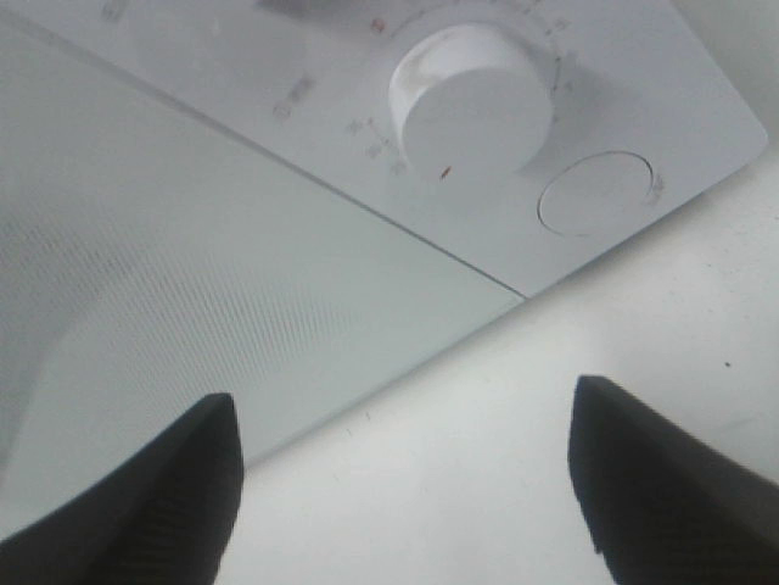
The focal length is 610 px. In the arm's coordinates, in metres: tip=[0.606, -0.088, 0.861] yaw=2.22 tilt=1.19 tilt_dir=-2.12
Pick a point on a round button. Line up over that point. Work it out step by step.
Round button: at (599, 195)
Going straight down, the gripper lands at: (629, 543)
Error right in the image ≈ 0.038 m (measured in the arm's xy plane; from this camera angle, the point appears left of the landing spot)
Error up in the image ≈ 0.080 m
Image right, in the arm's axes = (cos(yaw), sin(yaw)) = (cos(2.22), sin(2.22)) = (-0.605, 0.797)
Image up, in the arm's axes = (-sin(yaw), cos(yaw)) = (-0.797, -0.605)
Move = error right × image right + error up × image up = 0.038 × (-0.605, 0.797) + 0.080 × (-0.797, -0.605) = (-0.087, -0.018) m
New position = tip + move = (0.606, -0.088) + (-0.087, -0.018) = (0.519, -0.106) m
Length of the move = √((-0.087)² + (-0.018)²) = 0.089 m
Already lined up (within 0.02 m)? 0.089 ≥ 0.02, so no
